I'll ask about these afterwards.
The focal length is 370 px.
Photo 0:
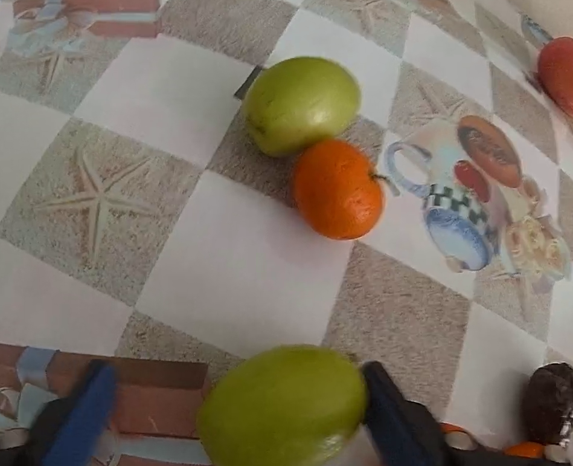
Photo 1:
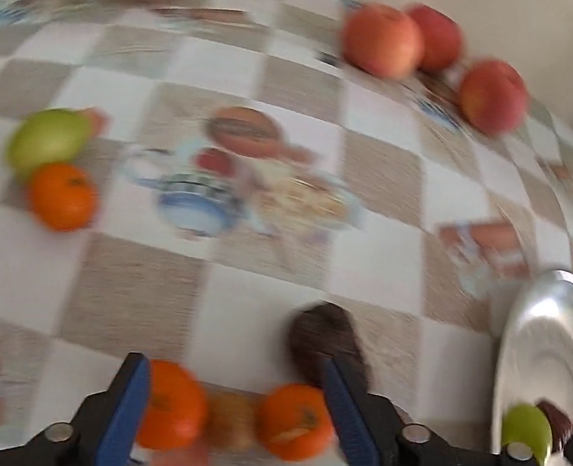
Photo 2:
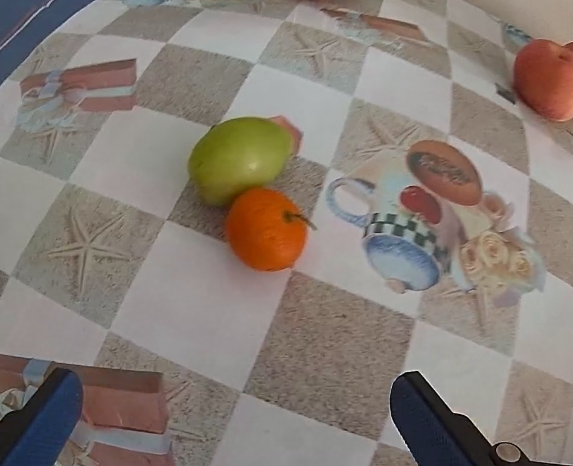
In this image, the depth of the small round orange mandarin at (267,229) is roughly 14.6 cm.
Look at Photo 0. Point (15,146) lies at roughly 12.3 cm from the camera.
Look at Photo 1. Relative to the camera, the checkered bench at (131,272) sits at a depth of 17.2 cm.
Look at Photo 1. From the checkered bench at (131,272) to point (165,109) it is 11.2 cm.
